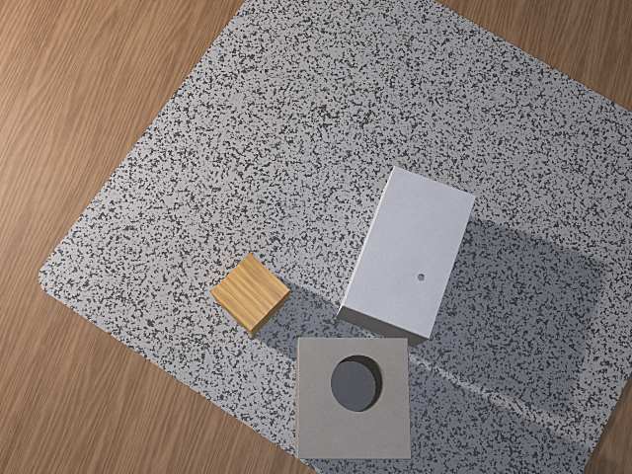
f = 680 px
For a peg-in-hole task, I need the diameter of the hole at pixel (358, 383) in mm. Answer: 34 millimeters
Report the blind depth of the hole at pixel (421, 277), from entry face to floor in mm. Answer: 4 millimeters
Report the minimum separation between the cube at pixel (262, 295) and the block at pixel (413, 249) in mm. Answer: 37 millimeters
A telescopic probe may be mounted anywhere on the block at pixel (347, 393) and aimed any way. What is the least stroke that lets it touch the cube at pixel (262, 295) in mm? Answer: 29 millimeters
